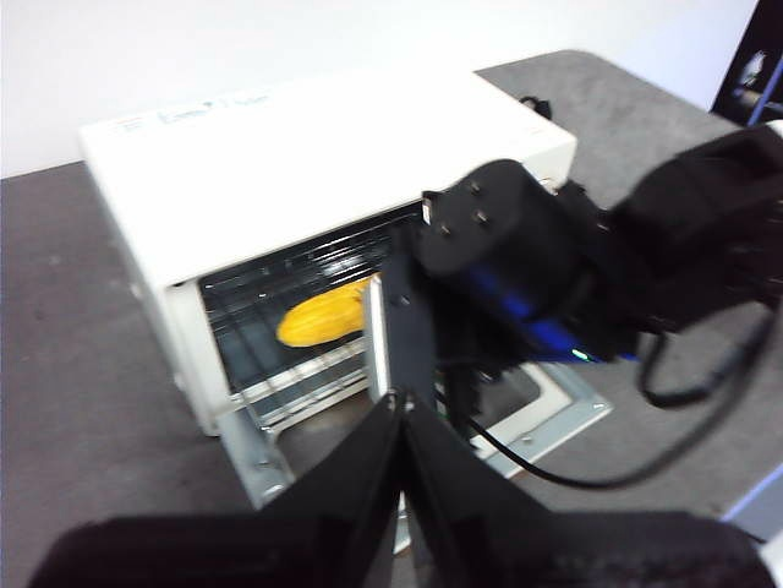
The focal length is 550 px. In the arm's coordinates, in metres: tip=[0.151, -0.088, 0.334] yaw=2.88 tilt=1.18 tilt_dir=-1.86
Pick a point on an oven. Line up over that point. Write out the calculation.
Oven: pixel (307, 147)
Going straight down, the gripper lands: below the image
Gap right in the image ~ -0.067 m
Gap up in the image ~ 0.325 m
Image right, in the arm's axes = (cos(yaw), sin(yaw)) = (cos(2.88), sin(2.88)) = (-0.966, 0.259)
Image up, in the arm's axes = (-sin(yaw), cos(yaw)) = (-0.259, -0.966)
Move = gap right * image right + gap up * image up = -0.067 * (-0.966, 0.259) + 0.325 * (-0.259, -0.966) = (-0.019, -0.331) m
Goal = tip + move = (0.151, -0.088) + (-0.019, -0.331) = (0.132, -0.419) m
Length of the move = sqrt((-0.019)**2 + (-0.331)**2) = 0.332 m
Lined up before the move (within 0.02 m)? 0.332 >= 0.02, so no
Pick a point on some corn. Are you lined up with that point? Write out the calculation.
Corn: pixel (321, 319)
Going straight down, the gripper lands: below the image
Gap right in the image ~ -0.054 m
Gap up in the image ~ 0.236 m
Image right, in the arm's axes = (cos(yaw), sin(yaw)) = (cos(2.88), sin(2.88)) = (-0.966, 0.259)
Image up, in the arm's axes = (-sin(yaw), cos(yaw)) = (-0.259, -0.966)
Move = gap right * image right + gap up * image up = -0.054 * (-0.966, 0.259) + 0.236 * (-0.259, -0.966) = (-0.009, -0.242) m
Goal = tip + move = (0.151, -0.088) + (-0.009, -0.242) = (0.142, -0.330) m
Length of the move = sqrt((-0.009)**2 + (-0.242)**2) = 0.242 m
Lined up (within 0.02 m)? 0.242 >= 0.02, so no
